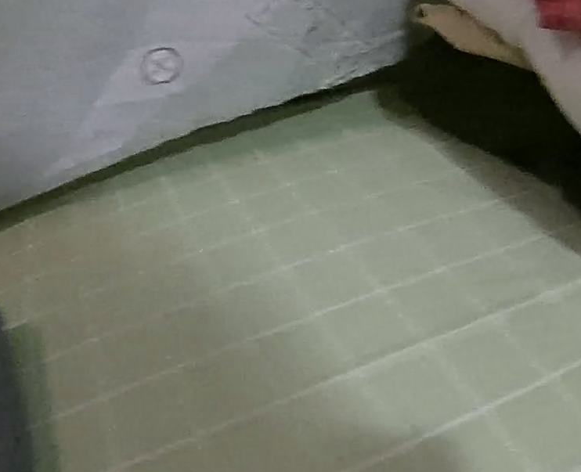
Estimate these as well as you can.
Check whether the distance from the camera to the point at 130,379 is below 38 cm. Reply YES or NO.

YES

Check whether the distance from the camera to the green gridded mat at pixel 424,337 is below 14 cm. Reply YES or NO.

NO

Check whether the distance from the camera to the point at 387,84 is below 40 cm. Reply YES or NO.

NO

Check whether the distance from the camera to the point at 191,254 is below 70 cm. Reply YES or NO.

YES

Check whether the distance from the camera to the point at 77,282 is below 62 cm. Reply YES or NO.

YES

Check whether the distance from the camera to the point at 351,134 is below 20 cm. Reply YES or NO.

NO

